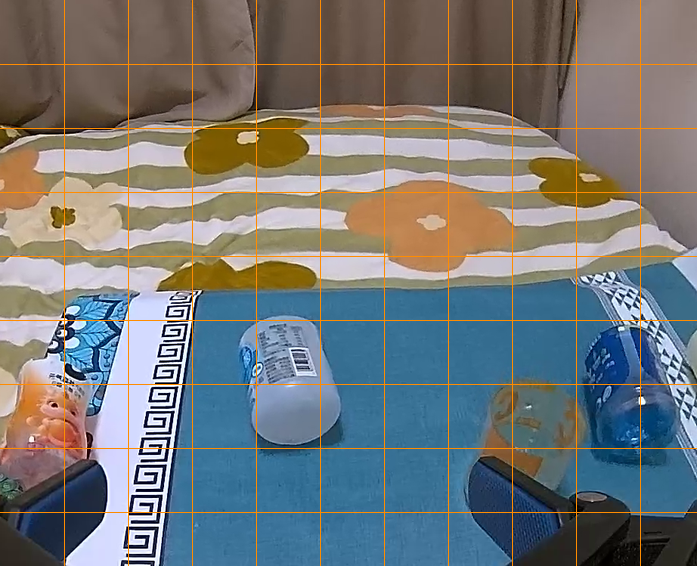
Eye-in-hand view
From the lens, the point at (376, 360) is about 18 in away.
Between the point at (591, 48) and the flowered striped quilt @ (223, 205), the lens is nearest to the flowered striped quilt @ (223, 205).
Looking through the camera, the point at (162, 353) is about 18 in away.
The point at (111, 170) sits 44 in from the camera.
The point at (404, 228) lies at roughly 38 in from the camera.
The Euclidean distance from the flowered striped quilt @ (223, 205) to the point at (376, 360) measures 25 in.
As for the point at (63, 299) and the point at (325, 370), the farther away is the point at (63, 299).
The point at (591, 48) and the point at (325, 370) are 54 in apart.
